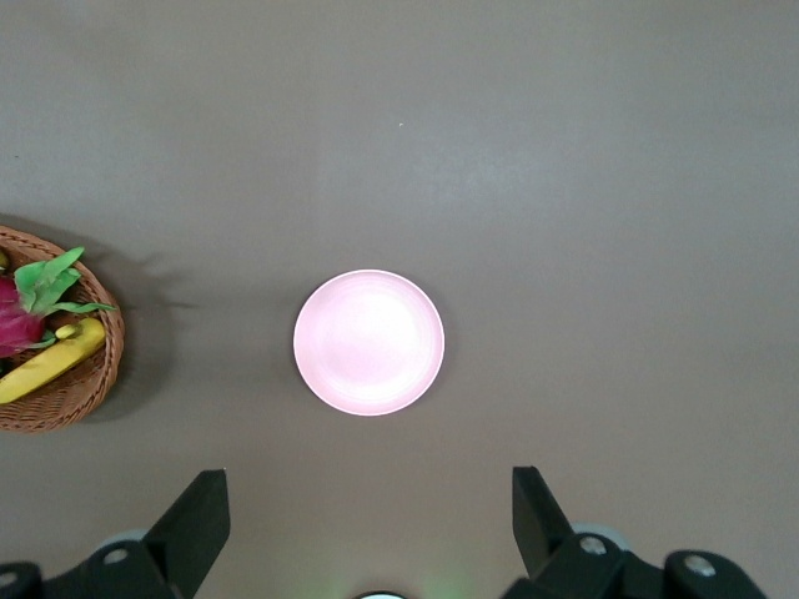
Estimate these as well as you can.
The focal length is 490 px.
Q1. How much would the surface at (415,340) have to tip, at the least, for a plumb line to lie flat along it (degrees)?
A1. 82

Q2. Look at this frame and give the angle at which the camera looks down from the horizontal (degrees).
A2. 81

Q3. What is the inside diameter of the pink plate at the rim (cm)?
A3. 17.9

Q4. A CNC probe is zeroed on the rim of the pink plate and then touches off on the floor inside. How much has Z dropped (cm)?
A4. 1.2

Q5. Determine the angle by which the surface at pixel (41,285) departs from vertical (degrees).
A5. 72

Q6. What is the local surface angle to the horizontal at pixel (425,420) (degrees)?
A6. 0

